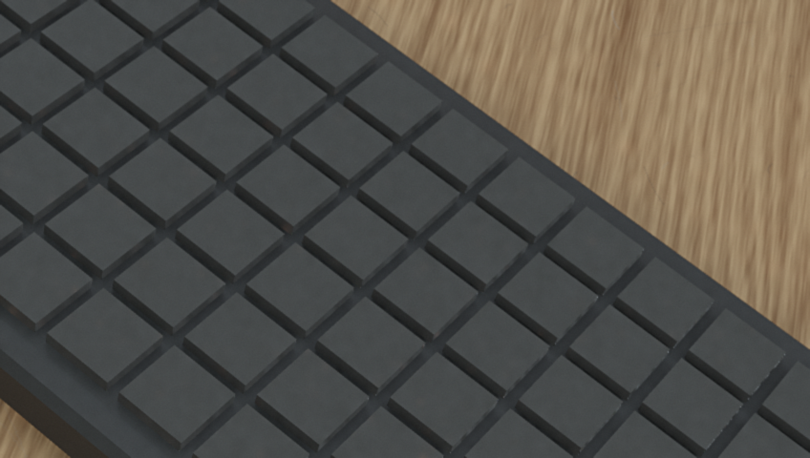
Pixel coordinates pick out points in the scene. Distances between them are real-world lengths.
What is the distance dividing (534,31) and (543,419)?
130mm

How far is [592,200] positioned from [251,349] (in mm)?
94

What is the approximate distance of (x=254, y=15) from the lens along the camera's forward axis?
1.455 feet

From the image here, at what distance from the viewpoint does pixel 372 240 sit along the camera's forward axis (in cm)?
41.0

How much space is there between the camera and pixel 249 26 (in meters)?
0.442

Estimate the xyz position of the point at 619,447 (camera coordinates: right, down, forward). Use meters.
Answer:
(0.043, 0.044, 0.391)

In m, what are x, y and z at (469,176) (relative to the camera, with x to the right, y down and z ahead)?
(0.014, -0.011, 0.428)

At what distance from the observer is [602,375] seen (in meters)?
0.403

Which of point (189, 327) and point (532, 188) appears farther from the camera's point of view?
point (532, 188)

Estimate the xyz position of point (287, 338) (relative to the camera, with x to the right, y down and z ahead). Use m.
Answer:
(-0.023, 0.022, 0.389)

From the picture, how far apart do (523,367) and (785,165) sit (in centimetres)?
11.4

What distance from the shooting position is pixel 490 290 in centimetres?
41.3

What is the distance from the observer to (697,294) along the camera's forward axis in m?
0.422

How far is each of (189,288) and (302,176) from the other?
4.1cm

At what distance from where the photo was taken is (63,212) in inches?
15.58

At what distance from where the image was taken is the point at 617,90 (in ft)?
1.576

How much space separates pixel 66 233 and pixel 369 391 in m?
0.069

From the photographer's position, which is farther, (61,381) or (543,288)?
(543,288)

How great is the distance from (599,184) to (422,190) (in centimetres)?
5.6

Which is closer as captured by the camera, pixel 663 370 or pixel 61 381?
pixel 61 381

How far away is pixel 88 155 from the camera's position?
1.334ft
